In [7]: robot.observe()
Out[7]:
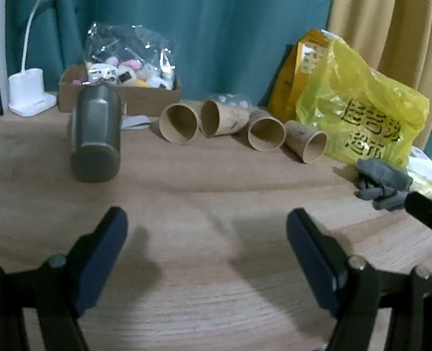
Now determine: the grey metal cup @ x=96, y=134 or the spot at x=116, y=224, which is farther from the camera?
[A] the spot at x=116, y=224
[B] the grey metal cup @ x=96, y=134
[B]
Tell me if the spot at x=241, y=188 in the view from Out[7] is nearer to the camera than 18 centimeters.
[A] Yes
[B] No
[B]
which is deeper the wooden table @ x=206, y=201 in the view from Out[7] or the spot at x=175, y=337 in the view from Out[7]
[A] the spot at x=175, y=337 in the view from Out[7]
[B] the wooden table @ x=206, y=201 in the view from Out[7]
[B]
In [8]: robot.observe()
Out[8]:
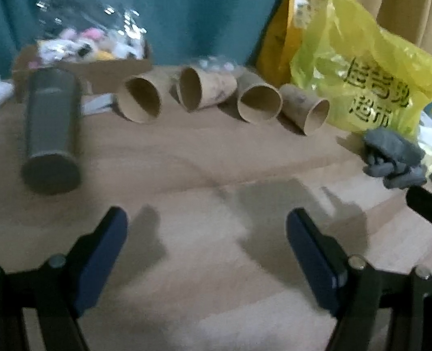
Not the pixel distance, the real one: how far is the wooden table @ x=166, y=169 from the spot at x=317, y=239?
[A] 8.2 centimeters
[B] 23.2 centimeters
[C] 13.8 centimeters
[B]
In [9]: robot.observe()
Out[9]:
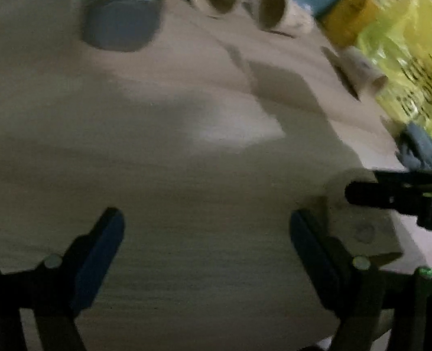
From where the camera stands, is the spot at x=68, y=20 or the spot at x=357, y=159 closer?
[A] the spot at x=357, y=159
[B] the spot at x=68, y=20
[B]
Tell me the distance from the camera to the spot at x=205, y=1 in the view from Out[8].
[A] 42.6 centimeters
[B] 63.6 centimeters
[A]
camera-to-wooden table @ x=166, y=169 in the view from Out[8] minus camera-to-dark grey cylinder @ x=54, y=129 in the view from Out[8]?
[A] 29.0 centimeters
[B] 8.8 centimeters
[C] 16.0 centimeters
[B]
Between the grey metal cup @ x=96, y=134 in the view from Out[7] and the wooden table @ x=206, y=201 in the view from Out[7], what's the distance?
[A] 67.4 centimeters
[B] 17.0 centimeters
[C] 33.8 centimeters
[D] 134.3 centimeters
[B]
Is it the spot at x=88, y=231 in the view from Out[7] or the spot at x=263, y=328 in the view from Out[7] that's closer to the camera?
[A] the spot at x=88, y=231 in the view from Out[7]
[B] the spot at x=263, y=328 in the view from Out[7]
[B]
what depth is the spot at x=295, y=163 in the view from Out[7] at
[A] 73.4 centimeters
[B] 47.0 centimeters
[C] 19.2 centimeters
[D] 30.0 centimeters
[B]
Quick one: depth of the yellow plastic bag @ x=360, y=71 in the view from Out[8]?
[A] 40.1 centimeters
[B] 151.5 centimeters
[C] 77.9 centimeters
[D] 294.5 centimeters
[A]
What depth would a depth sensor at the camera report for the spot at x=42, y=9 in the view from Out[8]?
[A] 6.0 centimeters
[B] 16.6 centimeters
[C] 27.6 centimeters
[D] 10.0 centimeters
[C]
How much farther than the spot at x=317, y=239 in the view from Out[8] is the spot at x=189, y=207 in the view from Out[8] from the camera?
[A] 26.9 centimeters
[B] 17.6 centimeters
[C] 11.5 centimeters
[B]
